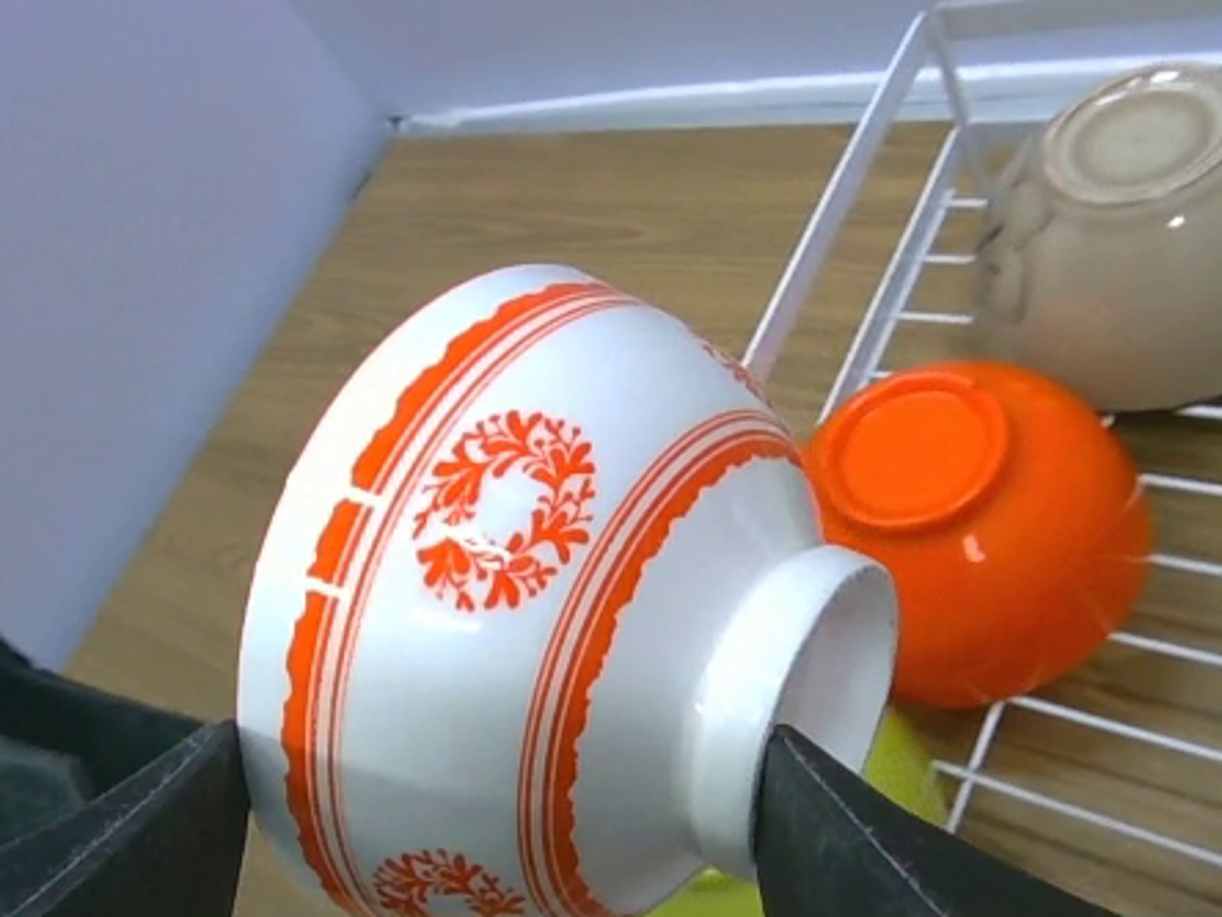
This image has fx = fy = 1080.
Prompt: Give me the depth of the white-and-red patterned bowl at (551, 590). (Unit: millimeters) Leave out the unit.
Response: 127

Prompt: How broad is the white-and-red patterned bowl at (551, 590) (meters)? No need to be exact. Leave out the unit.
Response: 0.09

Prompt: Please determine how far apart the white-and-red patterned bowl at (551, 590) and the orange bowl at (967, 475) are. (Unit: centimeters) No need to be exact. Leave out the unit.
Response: 20

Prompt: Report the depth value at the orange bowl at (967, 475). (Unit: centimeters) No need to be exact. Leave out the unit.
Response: 29

